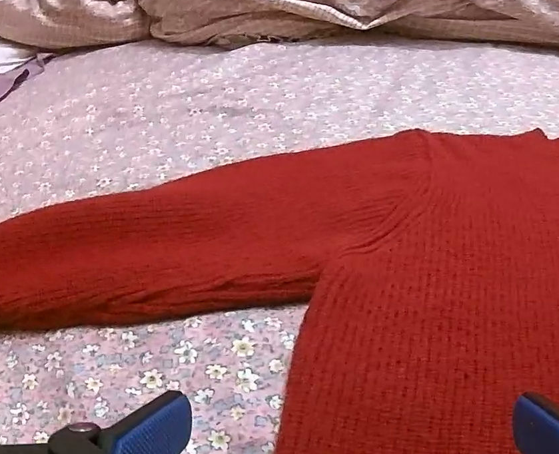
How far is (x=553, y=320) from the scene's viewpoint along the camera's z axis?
0.217m

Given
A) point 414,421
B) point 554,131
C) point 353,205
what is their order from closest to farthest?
1. point 414,421
2. point 353,205
3. point 554,131

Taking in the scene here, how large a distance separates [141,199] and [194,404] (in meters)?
0.137

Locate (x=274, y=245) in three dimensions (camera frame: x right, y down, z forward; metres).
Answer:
(-0.003, 0.010, 0.275)

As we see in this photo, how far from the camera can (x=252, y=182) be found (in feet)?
1.068

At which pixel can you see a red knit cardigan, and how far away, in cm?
(488,289), 23.7 cm

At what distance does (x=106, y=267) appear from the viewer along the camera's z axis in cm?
26.2

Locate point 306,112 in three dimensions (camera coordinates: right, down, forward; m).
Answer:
(0.022, -0.105, 0.447)

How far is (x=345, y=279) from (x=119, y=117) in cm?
34.2

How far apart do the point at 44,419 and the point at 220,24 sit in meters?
0.553

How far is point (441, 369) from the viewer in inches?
7.94

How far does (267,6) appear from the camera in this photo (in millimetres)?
601

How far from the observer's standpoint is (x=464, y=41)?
1.947 feet

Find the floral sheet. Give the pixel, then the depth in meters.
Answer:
[221, 116], 0.459 meters

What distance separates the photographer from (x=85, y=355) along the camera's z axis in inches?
9.27

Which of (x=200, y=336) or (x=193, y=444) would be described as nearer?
(x=193, y=444)

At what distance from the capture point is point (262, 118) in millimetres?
445

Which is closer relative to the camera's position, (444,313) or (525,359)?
(525,359)

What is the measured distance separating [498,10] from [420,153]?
356 mm
